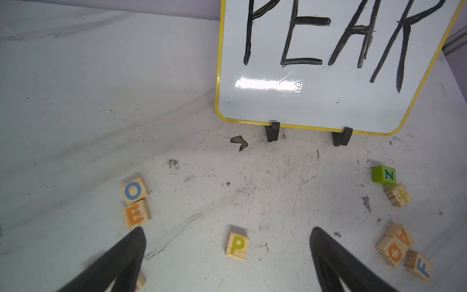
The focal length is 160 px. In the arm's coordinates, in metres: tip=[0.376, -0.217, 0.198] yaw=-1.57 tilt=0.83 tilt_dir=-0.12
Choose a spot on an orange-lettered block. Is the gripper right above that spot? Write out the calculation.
Orange-lettered block: pixel (137, 214)
Going straight down, the gripper lands at: (215, 219)
Error right in the picture ≈ -0.114 m
Error up in the picture ≈ 0.008 m
Picture right, in the arm's axes = (cos(yaw), sin(yaw)) = (cos(-1.57), sin(-1.57)) = (0.001, -1.000)
Picture up, in the arm's axes = (-sin(yaw), cos(yaw)) = (1.000, 0.001)
Move = error right × picture right + error up × picture up = -0.114 × (0.001, -1.000) + 0.008 × (1.000, 0.001) = (0.008, 0.114) m
Goal = tip + move = (0.376, -0.217) + (0.008, 0.114) = (0.384, -0.103) m
Distance to move = √(0.008² + 0.114²) = 0.114 m
Lined up (within 0.02 m)? 0.114 ≥ 0.02, so no
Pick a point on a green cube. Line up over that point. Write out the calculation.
Green cube: pixel (383, 173)
Going straight down, the gripper lands at: (215, 219)
Error right in the picture ≈ 0.305 m
Error up in the picture ≈ 0.070 m
Picture right, in the arm's axes = (cos(yaw), sin(yaw)) = (cos(-1.57), sin(-1.57)) = (0.001, -1.000)
Picture up, in the arm's axes = (-sin(yaw), cos(yaw)) = (1.000, 0.001)
Move = error right × picture right + error up × picture up = 0.305 × (0.001, -1.000) + 0.070 × (1.000, 0.001) = (0.070, -0.305) m
Goal = tip + move = (0.376, -0.217) + (0.070, -0.305) = (0.446, -0.522) m
Distance to move = √(0.070² + (-0.305)²) = 0.313 m
Lined up already (within 0.02 m)? 0.313 ≥ 0.02, so no
